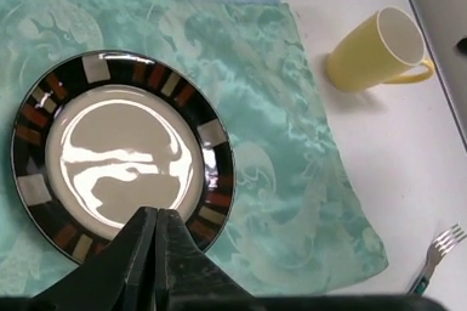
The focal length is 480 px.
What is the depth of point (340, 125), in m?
0.615
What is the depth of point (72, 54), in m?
0.464
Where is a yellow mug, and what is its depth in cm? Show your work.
Pixel: (385, 47)
Opposite edges: (362, 23), (385, 83)
Size in the image = √((385 - 362)² + (83 - 23)²) = 64 px
Physical size ≈ 7.9 cm
Distance from the camera = focal length × physical size / size in the image = 480 × 7.9 / 64 = 59.2 cm
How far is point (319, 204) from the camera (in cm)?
55.1
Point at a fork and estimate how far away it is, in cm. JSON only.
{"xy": [453, 236], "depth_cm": 65.1}
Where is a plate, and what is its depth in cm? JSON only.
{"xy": [115, 136], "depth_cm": 45.8}
